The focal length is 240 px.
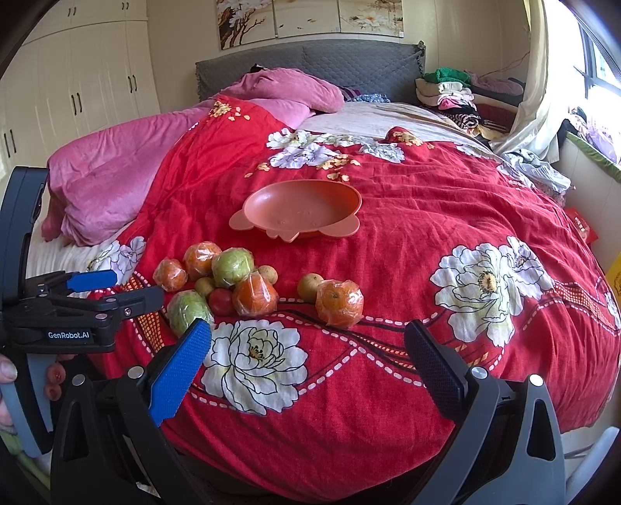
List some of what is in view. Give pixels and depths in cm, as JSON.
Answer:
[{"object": "pink pillow", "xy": [287, 89], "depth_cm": 84.7}, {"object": "empty pink bowl", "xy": [303, 208], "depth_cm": 33.5}, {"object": "pink quilt", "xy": [117, 179], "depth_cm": 35.5}]

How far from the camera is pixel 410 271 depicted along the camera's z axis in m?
0.222

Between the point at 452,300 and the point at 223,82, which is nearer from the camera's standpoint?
the point at 452,300

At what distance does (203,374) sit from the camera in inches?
6.78

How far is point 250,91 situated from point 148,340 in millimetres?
1000

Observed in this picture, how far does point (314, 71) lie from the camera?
1618mm

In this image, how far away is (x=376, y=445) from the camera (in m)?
0.130

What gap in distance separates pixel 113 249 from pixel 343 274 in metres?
0.364

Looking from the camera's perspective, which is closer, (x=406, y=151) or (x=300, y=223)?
(x=300, y=223)

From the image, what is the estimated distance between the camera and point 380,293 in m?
0.212

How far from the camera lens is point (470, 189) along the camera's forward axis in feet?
1.005

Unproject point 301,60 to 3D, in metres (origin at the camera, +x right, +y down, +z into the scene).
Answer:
(-0.053, -1.707, 1.571)

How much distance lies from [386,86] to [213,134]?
6.077 feet

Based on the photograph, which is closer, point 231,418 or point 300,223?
point 231,418

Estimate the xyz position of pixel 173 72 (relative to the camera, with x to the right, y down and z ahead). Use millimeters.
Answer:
(-1486, -2036, 1739)

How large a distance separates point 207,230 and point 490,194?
1.445 ft

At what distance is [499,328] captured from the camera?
0.498ft

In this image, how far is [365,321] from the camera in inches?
7.72
